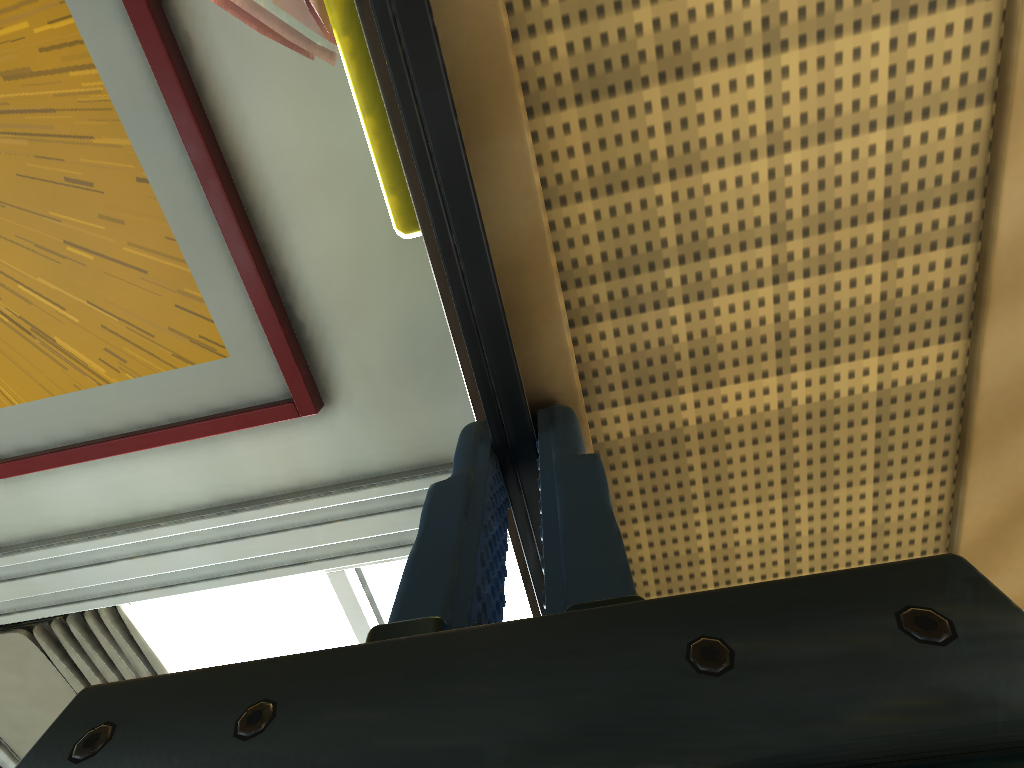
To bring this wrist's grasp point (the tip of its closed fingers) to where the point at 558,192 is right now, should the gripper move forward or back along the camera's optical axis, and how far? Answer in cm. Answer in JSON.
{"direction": "back", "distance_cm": 2.0}

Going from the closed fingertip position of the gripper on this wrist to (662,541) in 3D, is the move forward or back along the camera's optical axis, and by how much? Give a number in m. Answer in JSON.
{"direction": "forward", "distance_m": 0.021}

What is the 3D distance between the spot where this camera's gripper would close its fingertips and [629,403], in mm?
34

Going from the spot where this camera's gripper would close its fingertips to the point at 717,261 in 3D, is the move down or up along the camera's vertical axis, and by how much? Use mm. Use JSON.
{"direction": "up", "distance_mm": 50}

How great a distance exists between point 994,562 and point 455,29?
8.77 inches

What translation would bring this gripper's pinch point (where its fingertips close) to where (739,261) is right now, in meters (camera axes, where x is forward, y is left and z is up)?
(-0.015, -0.057, 0.049)

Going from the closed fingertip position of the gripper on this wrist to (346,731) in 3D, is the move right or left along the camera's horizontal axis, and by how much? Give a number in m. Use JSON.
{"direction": "left", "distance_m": 0.021}

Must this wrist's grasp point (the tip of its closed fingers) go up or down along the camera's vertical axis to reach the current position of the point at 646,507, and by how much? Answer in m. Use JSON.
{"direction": "down", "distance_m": 0.023}

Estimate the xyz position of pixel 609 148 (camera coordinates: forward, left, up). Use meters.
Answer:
(0.128, -0.024, 0.058)

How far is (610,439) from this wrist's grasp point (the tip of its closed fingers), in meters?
0.03

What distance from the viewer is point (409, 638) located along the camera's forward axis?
64 mm

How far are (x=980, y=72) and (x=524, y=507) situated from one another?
0.488 feet

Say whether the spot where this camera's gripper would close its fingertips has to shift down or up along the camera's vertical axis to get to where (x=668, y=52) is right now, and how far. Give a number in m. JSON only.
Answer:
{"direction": "up", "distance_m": 0.093}

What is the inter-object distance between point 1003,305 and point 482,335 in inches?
5.37

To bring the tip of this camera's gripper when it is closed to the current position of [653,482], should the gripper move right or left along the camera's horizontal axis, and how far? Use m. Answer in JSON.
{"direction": "right", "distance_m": 0.041}

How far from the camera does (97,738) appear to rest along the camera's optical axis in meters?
0.06

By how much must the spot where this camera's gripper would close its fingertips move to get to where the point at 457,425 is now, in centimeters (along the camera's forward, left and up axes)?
(58.2, 8.0, -4.1)

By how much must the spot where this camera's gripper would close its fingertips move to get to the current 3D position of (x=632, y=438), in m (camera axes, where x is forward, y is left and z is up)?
(0.007, -0.033, 0.001)

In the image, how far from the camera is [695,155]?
0.13 metres

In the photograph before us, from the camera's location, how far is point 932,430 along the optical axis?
0.507ft
